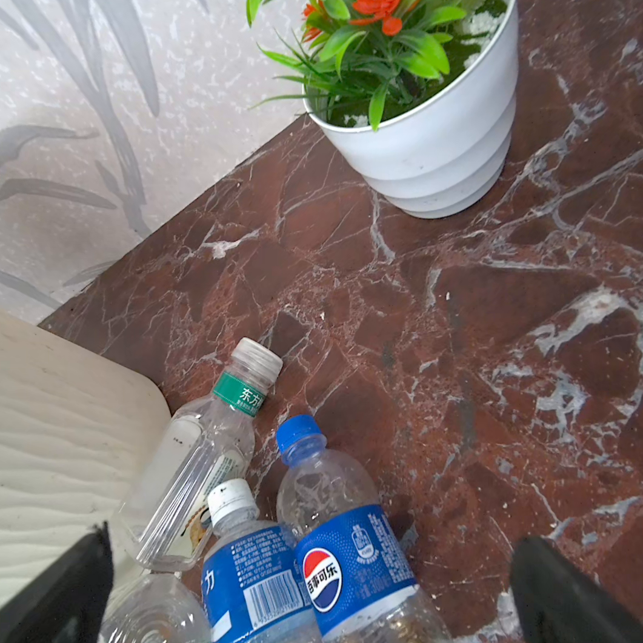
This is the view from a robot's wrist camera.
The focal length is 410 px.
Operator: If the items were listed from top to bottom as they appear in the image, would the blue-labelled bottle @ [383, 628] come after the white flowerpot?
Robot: Yes.
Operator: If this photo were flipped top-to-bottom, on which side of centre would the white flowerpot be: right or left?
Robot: Right.
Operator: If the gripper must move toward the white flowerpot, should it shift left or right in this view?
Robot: Right.
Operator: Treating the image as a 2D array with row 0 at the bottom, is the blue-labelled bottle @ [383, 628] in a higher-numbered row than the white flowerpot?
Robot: No.
